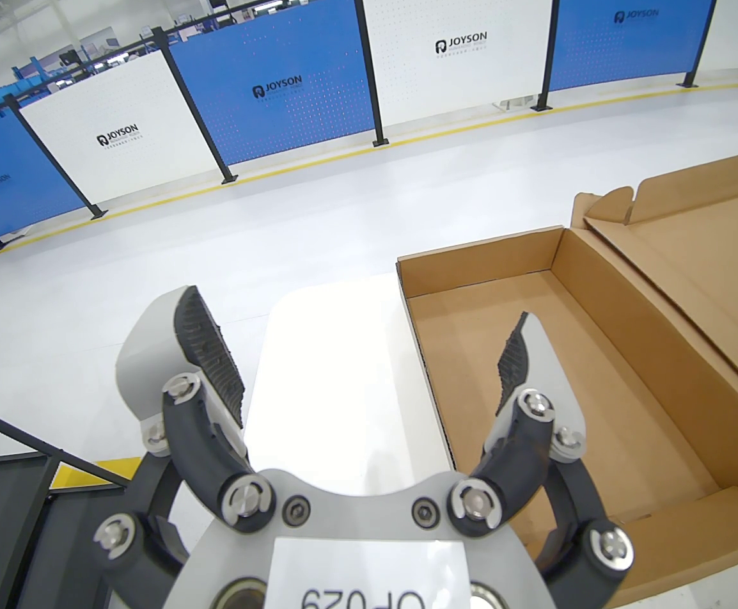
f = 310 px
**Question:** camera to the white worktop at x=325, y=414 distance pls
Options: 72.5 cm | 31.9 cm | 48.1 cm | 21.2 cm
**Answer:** 31.9 cm

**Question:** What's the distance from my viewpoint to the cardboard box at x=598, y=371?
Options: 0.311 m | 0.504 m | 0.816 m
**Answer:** 0.311 m

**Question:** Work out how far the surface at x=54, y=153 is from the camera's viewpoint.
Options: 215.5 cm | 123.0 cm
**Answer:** 215.5 cm

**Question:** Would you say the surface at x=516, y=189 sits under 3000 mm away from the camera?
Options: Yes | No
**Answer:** Yes

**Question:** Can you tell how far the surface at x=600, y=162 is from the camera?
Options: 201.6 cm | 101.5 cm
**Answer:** 201.6 cm

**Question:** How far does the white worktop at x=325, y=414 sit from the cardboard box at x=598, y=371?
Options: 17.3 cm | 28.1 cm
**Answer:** 28.1 cm

